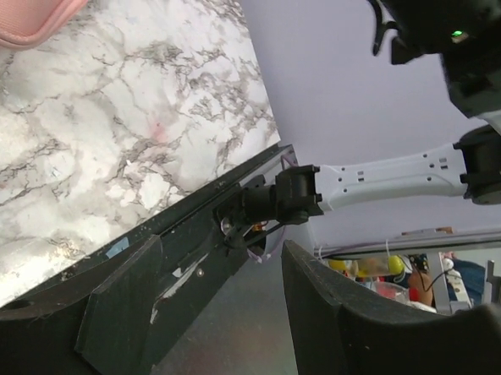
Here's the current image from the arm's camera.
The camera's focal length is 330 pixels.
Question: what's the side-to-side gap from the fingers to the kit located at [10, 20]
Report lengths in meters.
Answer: left: 0.128 meters

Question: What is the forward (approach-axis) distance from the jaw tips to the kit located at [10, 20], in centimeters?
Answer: 13.3 centimeters

